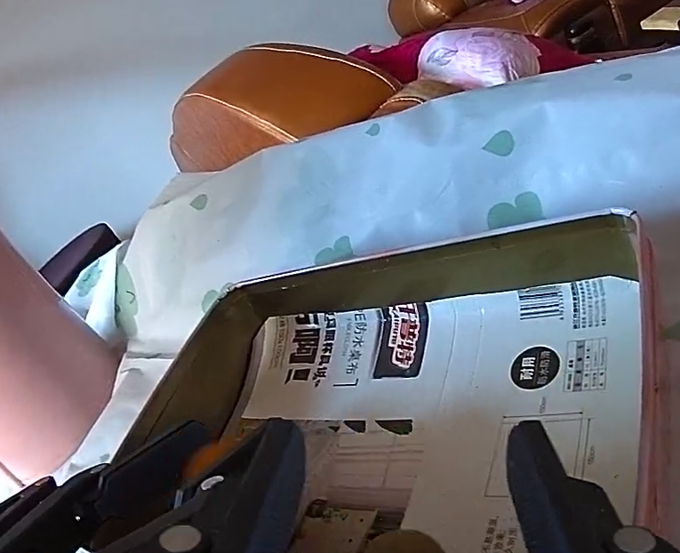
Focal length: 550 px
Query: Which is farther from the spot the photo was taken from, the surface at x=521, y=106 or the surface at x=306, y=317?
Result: The surface at x=306, y=317
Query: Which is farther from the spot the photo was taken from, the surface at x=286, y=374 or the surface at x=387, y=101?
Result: The surface at x=387, y=101
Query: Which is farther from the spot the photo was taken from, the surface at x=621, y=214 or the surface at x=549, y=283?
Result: The surface at x=549, y=283
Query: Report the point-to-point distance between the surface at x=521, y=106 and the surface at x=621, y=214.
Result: 0.083 m
